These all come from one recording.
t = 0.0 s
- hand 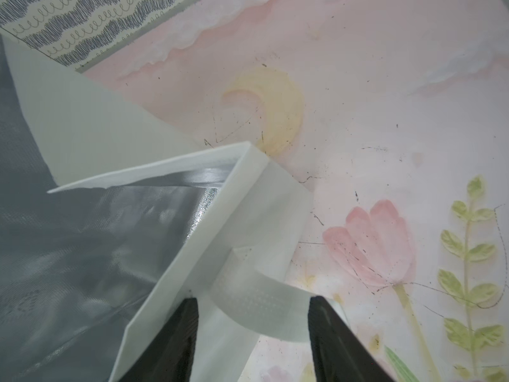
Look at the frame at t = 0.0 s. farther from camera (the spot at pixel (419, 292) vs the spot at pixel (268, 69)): spot at pixel (268, 69)
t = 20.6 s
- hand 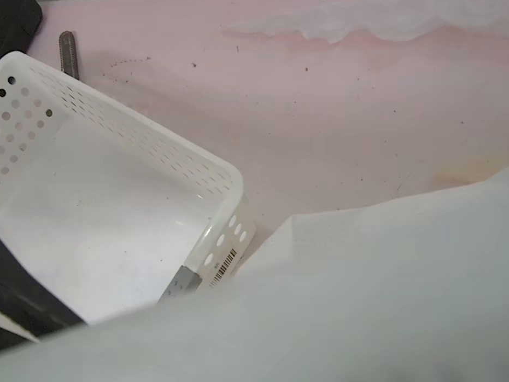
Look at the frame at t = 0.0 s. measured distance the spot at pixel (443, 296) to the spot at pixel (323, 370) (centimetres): 27
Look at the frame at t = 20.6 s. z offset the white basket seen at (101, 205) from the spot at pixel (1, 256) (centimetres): 25
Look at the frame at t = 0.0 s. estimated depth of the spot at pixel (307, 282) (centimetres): 30
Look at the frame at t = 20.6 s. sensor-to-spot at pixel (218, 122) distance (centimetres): 36
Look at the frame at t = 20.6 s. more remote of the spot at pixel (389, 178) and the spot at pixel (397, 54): spot at pixel (397, 54)
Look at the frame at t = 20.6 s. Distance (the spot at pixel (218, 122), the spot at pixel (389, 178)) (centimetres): 16
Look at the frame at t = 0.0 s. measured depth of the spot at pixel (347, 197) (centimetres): 30
